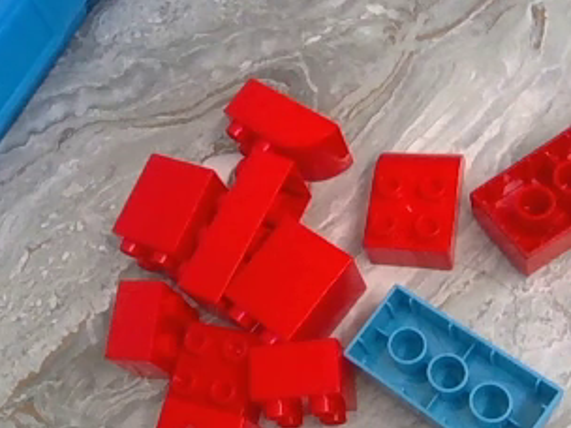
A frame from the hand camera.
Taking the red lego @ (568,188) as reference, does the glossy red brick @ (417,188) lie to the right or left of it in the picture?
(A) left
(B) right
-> (A)
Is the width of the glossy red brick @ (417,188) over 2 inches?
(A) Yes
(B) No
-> (B)
